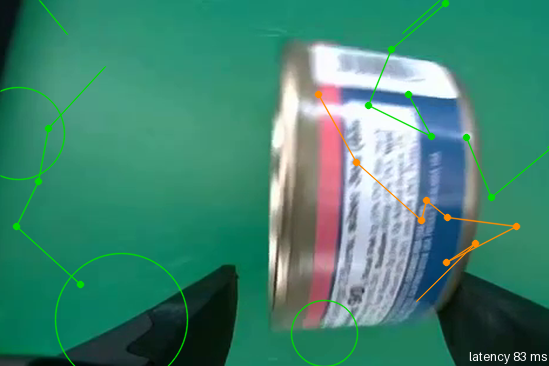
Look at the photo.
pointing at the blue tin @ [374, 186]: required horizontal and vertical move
Right 0.7 centimetres, up 3.5 centimetres.
